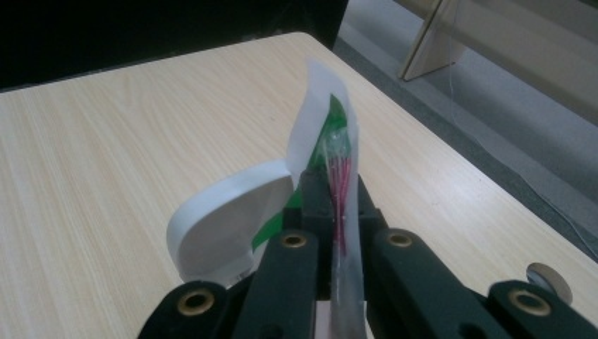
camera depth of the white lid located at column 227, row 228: 0.142 m
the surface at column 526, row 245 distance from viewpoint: 0.366 m
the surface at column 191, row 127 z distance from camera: 0.385 m
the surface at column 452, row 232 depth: 0.357 m
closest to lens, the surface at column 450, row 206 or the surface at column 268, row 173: The surface at column 268, row 173
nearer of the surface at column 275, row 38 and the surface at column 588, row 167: The surface at column 275, row 38
